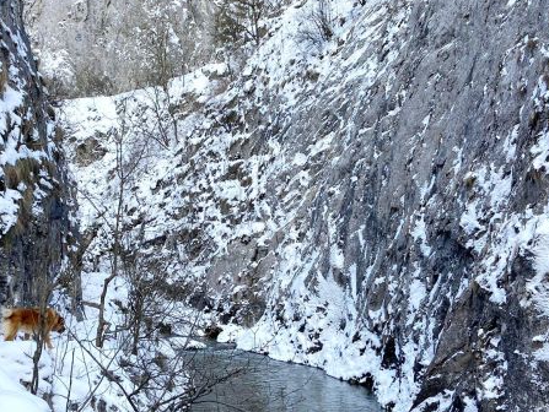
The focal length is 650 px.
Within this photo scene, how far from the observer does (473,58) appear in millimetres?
14916

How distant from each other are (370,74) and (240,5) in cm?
1795

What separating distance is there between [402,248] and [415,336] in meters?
2.53

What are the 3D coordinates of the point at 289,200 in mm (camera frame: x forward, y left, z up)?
(23641, -491, 194)

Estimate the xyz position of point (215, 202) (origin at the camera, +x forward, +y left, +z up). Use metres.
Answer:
(27.66, 2.54, 0.13)

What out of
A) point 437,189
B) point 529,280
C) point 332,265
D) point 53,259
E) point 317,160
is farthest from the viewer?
point 317,160

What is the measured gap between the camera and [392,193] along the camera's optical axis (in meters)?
16.5

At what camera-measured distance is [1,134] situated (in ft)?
32.1

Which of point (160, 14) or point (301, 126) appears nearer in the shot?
point (301, 126)

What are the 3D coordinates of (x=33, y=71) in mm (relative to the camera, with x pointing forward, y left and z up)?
(13858, 5258, 2942)

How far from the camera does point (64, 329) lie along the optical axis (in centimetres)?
747

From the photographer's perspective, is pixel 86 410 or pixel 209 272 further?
pixel 209 272

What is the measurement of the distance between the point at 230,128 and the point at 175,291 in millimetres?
16340

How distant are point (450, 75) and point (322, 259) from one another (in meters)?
6.63

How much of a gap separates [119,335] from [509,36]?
31.0ft

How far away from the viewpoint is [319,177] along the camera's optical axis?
2244cm

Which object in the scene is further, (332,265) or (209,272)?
(209,272)

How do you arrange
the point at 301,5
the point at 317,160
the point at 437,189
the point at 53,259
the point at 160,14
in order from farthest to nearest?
the point at 160,14
the point at 301,5
the point at 317,160
the point at 437,189
the point at 53,259

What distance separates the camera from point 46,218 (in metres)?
11.1

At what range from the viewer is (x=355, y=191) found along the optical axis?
743 inches

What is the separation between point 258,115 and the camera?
2856cm

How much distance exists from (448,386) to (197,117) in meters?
25.7

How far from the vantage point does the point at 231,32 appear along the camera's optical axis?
3685 centimetres
